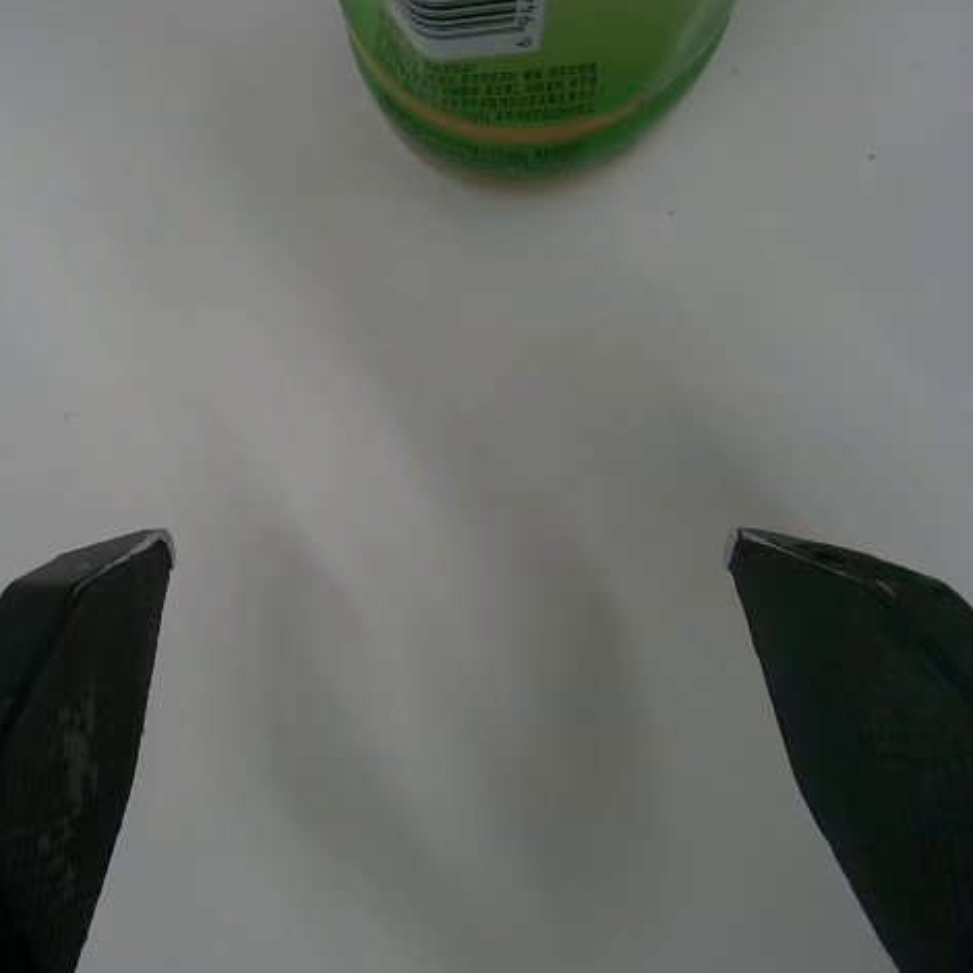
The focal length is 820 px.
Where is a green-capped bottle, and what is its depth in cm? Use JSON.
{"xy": [510, 77], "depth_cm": 10.8}
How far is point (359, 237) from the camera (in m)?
0.140
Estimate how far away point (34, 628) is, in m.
0.068
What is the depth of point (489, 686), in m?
0.129
